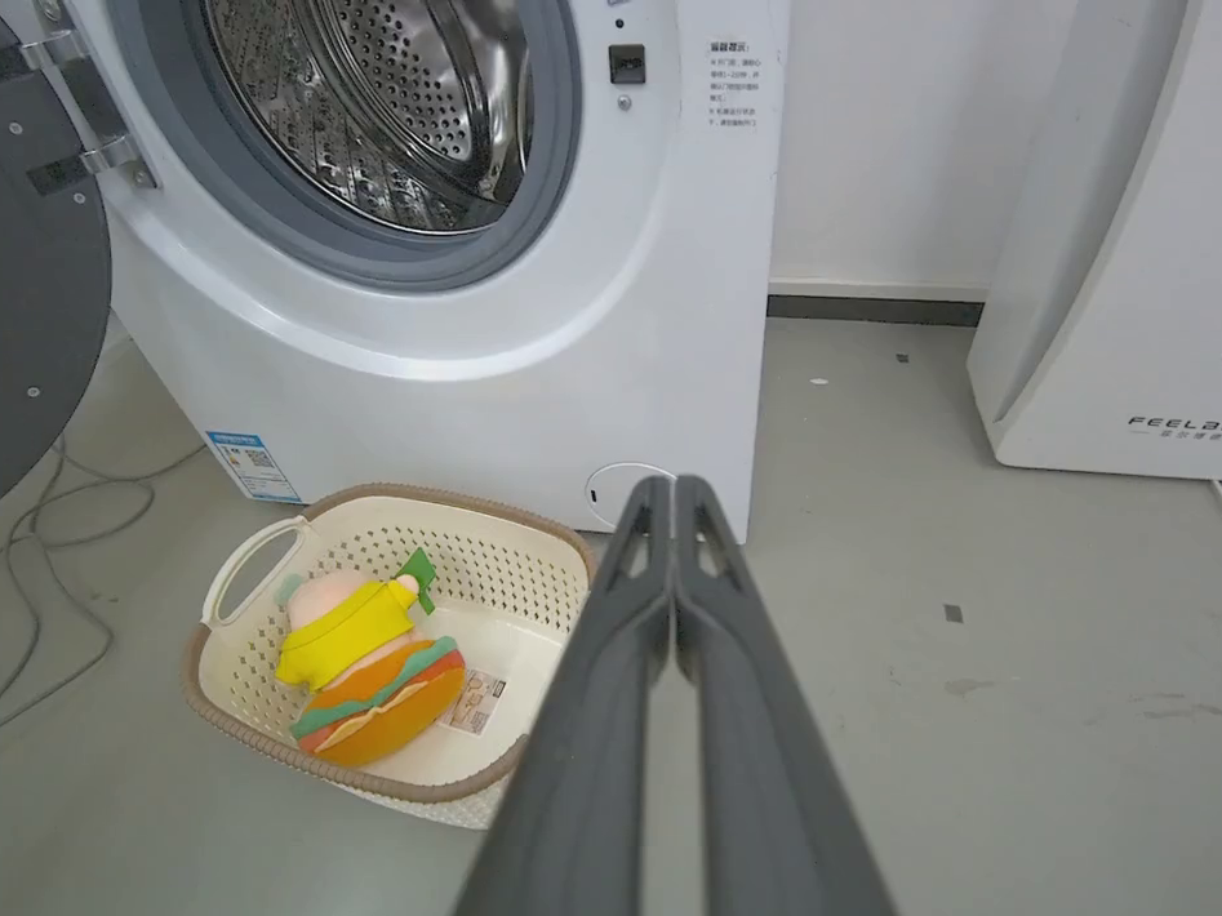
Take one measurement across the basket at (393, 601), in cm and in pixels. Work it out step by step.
True size ≈ 25.4 cm
Opposite edges: (321, 777), (439, 492)
Size in pixels = √((439 - 321)² + (777 - 492)²) = 308 px
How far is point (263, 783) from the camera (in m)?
0.556
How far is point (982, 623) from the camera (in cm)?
63.6
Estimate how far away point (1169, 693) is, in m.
0.569
